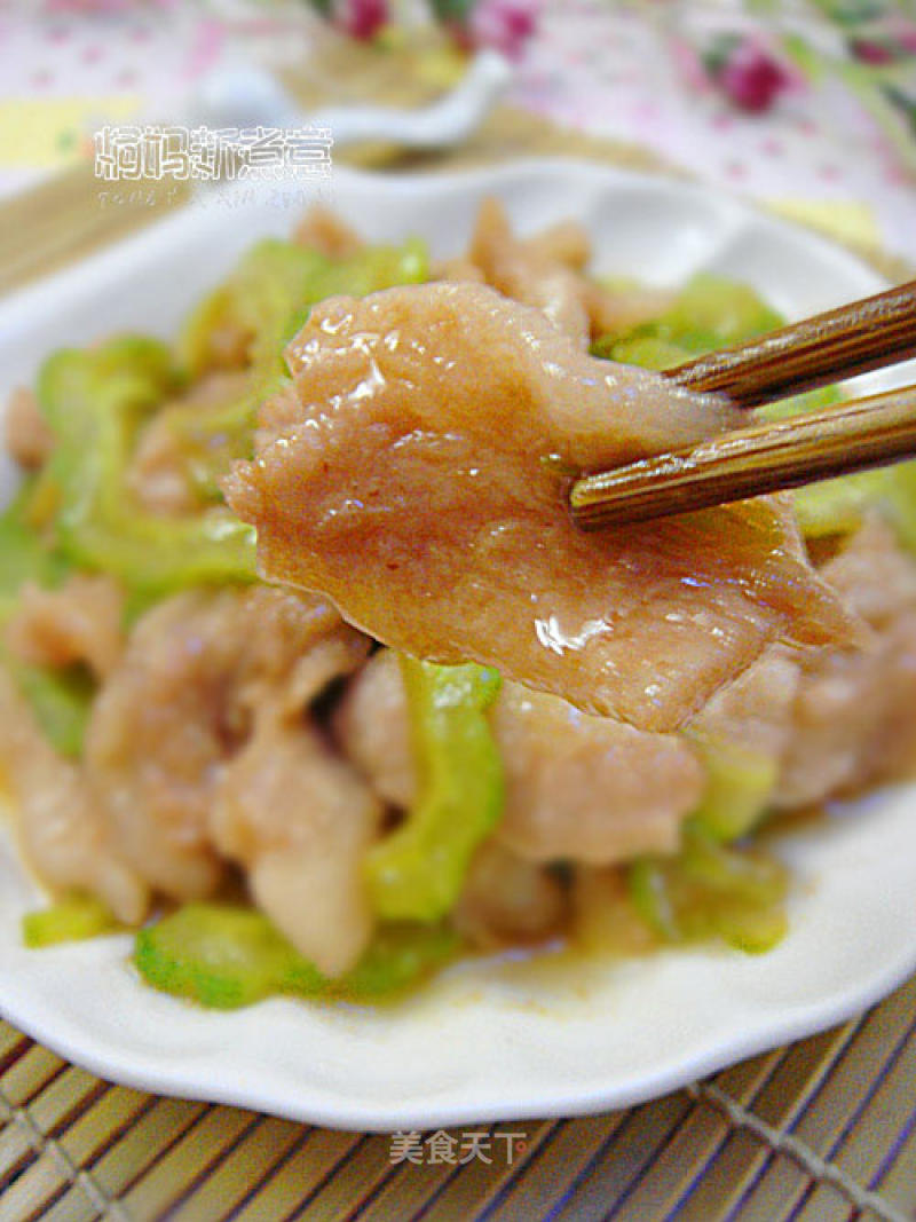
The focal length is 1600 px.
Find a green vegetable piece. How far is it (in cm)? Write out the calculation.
Position in the image: (270, 960)
Edges: (135, 954), (449, 956)
Apparent size = sqrt((449 - 135)**2 + (956 - 954)**2) = 314 px
True size ~ 4.8 cm
Distance = focal length * true size / apparent size = 1600 * 4.8 / 314 = 24.5 cm
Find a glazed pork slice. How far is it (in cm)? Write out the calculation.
Position in the image: (489, 509)
Edges: (284, 391), (826, 640)
Apparent size = sqrt((826 - 284)**2 + (640 - 391)**2) = 596 px
True size ~ 6.8 cm
Distance = focal length * true size / apparent size = 1600 * 6.8 / 596 = 18.3 cm
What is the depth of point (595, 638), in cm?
18.3
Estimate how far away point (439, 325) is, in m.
0.182
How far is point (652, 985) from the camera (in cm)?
24.3
